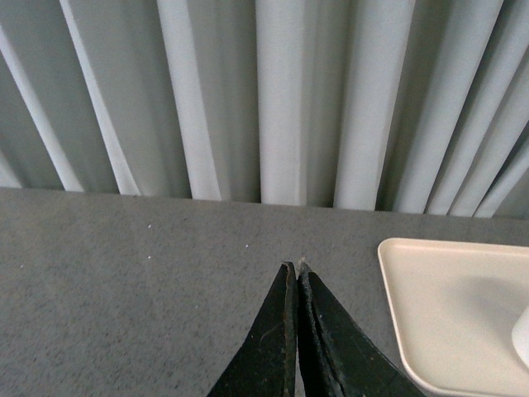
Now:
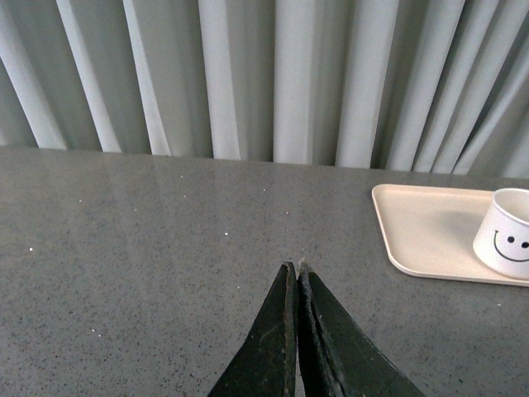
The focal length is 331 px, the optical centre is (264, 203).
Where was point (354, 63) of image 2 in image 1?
[354, 91]
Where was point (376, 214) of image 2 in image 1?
[383, 283]
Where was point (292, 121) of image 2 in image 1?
[280, 158]
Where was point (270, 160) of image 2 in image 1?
[257, 202]
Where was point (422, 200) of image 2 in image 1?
[440, 259]
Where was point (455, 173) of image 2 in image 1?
[477, 216]
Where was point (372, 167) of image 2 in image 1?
[377, 207]
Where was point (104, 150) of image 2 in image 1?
[65, 190]
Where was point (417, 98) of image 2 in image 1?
[433, 132]
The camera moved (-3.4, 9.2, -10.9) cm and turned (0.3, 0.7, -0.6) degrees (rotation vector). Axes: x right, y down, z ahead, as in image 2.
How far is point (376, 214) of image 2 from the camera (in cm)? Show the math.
In image 1: (383, 283)
Lens distortion: small
Without the rotation = (383, 283) rotated by (-0.3, -0.7, 0.6) degrees = (378, 286)
Shift in y = 286 - 214 = 72 px
Pixels from centre = 286 - 203 = 83 px
Depth = (focal length * move down - pixels from centre * move ahead) / shift = (331 * 9.2 - 83 * (-10.9)) / 72 = (3045.2 - (-904.7)) / 72 = 3949.9 / 72 = 54.9 cm
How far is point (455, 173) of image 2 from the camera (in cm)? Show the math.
In image 1: (477, 216)
Lens distortion: small
Without the rotation = (477, 216) rotated by (-0.3, -0.7, 0.6) degrees = (471, 220)
Shift in y = 220 - 173 = 47 px
Pixels from centre = 220 - 203 = 17 px
Depth = (focal length * move down - pixels from centre * move ahead) / shift = (331 * 9.2 - 17 * (-10.9)) / 47 = (3045.2 - (-185.3)) / 47 = 3230.5 / 47 = 68.7 cm
